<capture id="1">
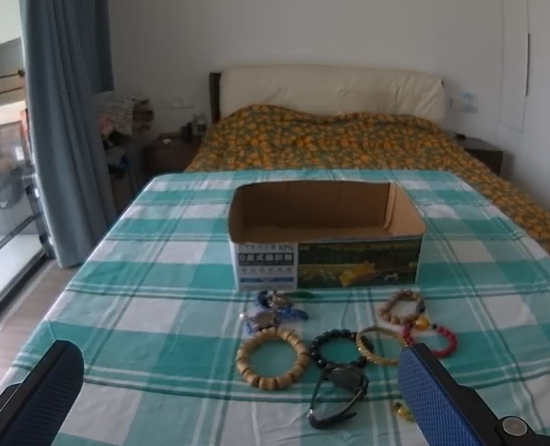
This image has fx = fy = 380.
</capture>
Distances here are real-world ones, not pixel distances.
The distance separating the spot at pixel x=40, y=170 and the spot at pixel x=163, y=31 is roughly 1.47m.
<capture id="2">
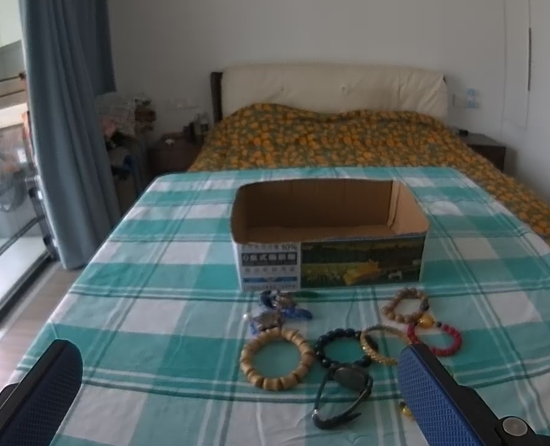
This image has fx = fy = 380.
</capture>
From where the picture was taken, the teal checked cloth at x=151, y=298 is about 0.53m away.
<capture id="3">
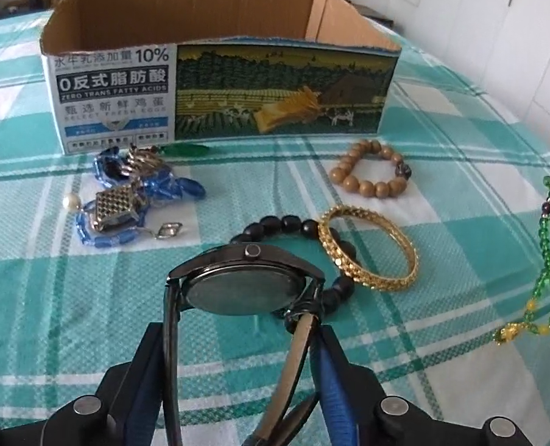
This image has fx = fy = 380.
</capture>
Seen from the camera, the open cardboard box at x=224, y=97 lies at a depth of 0.26m.
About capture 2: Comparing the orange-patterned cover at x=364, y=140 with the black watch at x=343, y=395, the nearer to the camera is the black watch.
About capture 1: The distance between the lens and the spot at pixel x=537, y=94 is 2.16m.
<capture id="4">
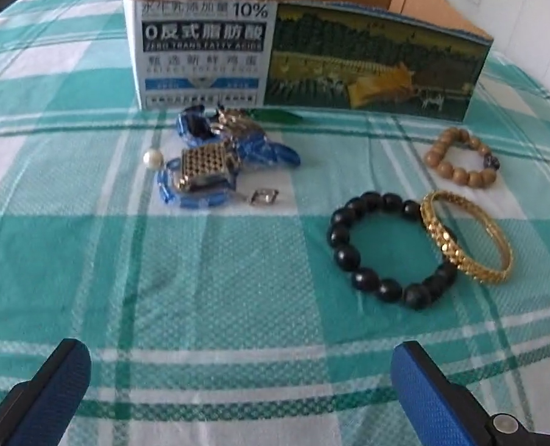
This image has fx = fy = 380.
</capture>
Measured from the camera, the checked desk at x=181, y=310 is 0.14m away.
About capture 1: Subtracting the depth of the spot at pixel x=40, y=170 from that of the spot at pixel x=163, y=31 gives 0.78m.
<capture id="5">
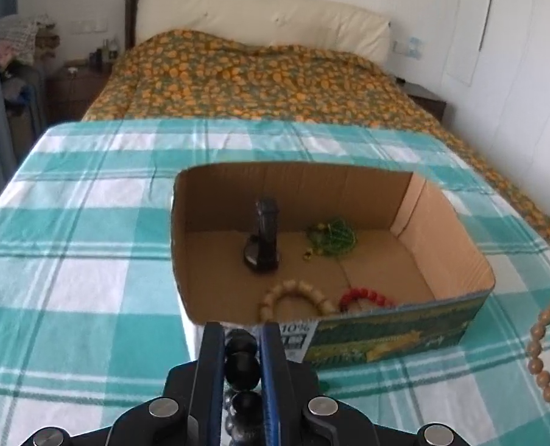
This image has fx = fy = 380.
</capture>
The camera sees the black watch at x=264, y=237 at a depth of 0.37m.
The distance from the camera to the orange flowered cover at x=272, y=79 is 1.97m.
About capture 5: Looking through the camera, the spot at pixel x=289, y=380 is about 0.09m away.
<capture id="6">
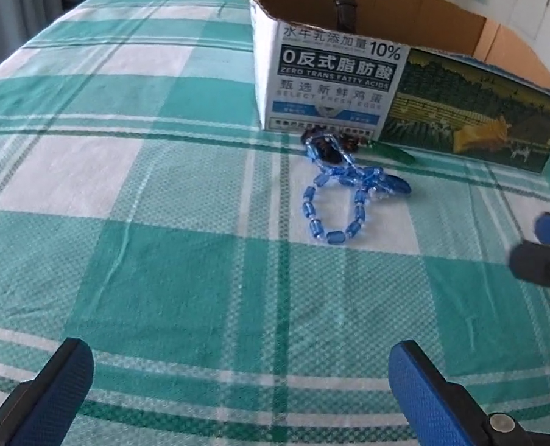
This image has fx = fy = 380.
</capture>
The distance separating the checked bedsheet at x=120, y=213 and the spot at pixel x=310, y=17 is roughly 0.32m.
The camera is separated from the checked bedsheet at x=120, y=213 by 0.19m.
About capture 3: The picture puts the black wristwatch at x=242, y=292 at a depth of 0.11m.
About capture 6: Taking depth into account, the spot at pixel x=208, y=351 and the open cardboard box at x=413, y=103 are 0.21m apart.
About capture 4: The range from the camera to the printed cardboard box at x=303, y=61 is 0.24m.
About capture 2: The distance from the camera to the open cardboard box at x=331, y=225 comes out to 0.71m.
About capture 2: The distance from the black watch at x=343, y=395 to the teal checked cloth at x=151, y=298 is 0.31m.
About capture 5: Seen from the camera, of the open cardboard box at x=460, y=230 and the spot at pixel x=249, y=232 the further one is the spot at pixel x=249, y=232.
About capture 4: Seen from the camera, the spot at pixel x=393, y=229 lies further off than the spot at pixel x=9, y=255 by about 0.05m.
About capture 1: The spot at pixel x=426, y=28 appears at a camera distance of 2.47m.
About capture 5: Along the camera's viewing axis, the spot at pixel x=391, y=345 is 0.31m out.
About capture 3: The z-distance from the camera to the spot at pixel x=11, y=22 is 0.51m.
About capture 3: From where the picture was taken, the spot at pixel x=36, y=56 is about 0.38m away.
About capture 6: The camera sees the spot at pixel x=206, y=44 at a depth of 0.36m.
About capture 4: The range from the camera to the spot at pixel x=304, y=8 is 0.21m.
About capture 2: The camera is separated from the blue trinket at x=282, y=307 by 0.49m.
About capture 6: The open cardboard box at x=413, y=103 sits 0.24m from the camera.
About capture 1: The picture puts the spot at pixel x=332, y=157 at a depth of 2.15m.
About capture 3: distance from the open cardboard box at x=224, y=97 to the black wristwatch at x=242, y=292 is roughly 0.19m
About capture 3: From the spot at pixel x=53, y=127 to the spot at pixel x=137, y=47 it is 0.12m.
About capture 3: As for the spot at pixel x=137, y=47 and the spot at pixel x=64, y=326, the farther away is the spot at pixel x=137, y=47.
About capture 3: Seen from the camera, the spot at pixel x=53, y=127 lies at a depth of 0.27m.
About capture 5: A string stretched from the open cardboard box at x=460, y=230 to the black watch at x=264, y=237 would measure 0.21m.
